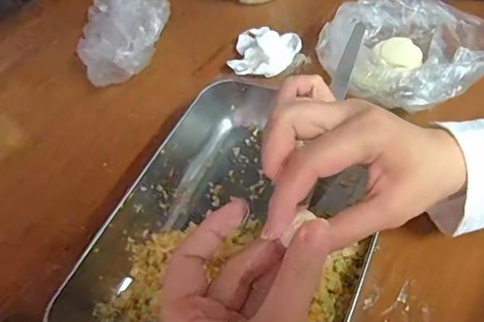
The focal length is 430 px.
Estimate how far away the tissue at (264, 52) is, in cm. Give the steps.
Endpoints: (234, 47), (301, 47)
Real span ≈ 7.4 cm
Span in pixels = 301 - 234 = 67 px
Distance = focal length × real span / span in pixels = 430 × 7.4 / 67 = 47.5 cm
